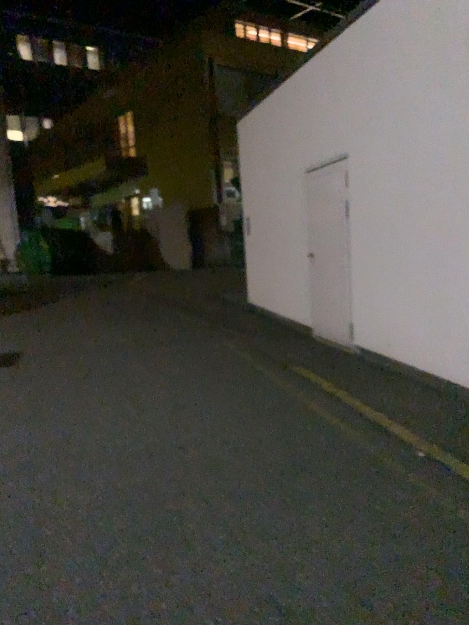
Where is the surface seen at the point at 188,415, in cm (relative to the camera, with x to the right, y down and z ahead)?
(-35, 86, 411)

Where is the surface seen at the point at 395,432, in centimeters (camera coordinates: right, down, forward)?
(112, 87, 363)

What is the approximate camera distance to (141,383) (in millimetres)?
4984

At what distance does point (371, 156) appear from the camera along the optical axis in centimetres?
497

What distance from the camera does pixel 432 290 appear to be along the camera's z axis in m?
4.25

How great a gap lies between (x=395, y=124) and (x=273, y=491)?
10.8 ft

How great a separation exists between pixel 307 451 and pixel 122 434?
1314mm

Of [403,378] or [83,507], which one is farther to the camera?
[403,378]

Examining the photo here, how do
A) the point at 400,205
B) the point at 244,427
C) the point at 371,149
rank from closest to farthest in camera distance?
the point at 244,427
the point at 400,205
the point at 371,149

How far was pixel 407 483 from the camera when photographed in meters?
2.94

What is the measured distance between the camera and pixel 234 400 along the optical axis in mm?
4453

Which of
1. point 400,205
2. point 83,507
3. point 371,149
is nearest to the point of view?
point 83,507

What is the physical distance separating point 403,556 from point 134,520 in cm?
128

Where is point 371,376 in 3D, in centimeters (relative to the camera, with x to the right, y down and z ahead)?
(128, 65, 488)

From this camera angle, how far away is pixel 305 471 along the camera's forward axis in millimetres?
3131

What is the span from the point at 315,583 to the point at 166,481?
116cm

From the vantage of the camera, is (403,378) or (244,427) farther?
(403,378)

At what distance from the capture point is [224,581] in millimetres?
2158

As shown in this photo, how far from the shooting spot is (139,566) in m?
2.27

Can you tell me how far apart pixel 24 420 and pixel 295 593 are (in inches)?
110

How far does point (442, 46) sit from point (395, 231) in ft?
4.87

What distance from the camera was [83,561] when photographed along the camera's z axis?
2314 mm

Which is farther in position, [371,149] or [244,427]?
[371,149]
